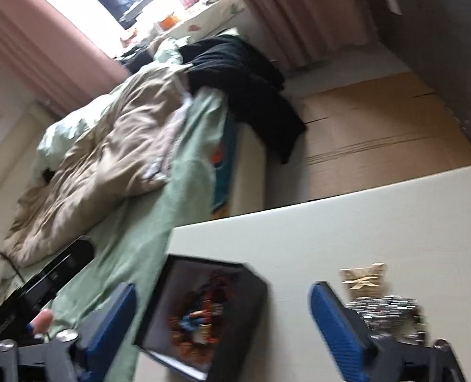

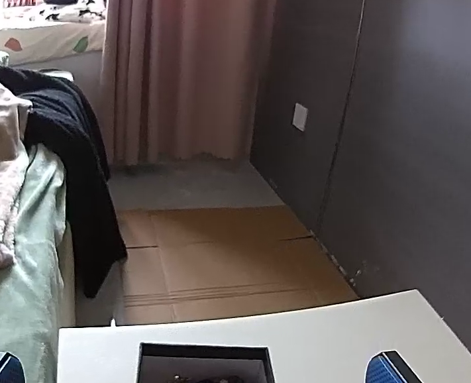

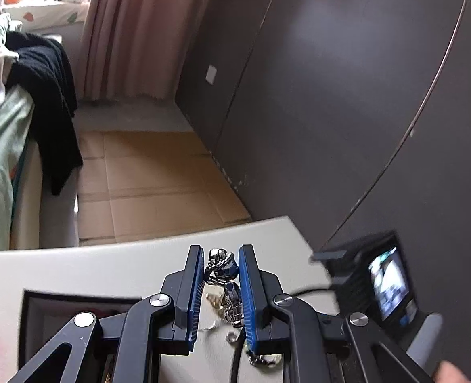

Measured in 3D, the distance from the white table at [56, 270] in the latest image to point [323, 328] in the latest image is 0.26 m.
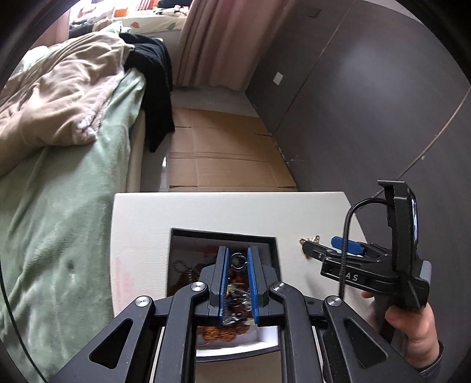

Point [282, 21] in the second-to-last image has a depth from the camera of 0.77 m.
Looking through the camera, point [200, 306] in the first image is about 0.22 m away.
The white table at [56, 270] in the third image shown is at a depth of 0.20 m.
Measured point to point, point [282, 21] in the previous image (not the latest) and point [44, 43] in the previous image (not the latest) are 0.95 m apart.
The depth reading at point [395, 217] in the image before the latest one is 0.54 m.
